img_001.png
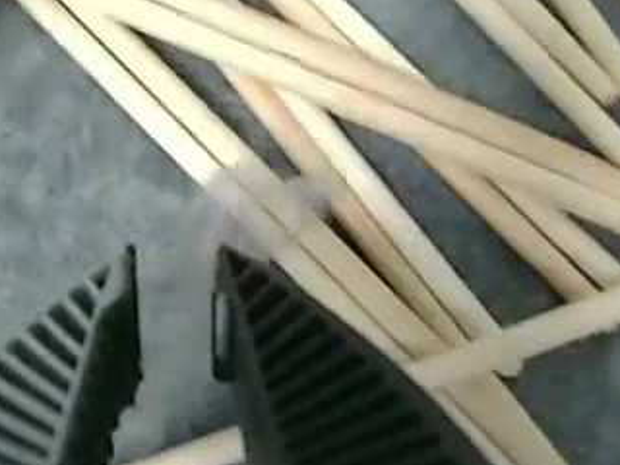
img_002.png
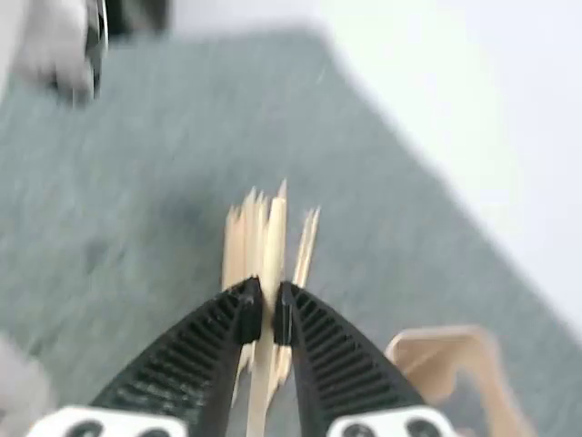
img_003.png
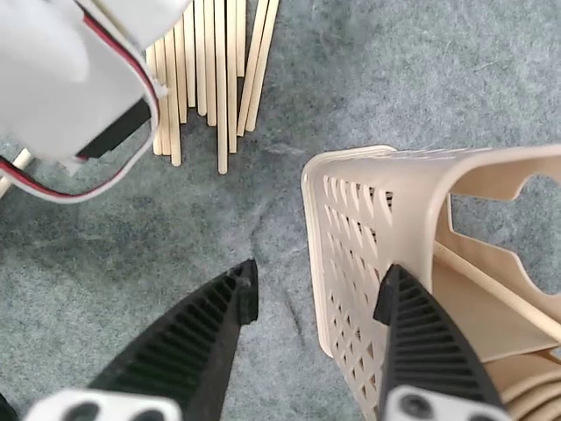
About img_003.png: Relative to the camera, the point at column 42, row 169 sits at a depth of 245 mm.
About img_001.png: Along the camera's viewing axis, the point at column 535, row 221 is 170 mm out.
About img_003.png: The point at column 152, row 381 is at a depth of 82 mm.
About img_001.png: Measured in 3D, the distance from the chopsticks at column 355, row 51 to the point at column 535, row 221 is 47 mm.
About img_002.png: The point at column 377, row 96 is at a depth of 662 mm.
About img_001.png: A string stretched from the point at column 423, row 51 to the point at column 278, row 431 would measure 106 mm.
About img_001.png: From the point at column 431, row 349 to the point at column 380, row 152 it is 39 mm.
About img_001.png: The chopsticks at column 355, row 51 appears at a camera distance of 174 mm.
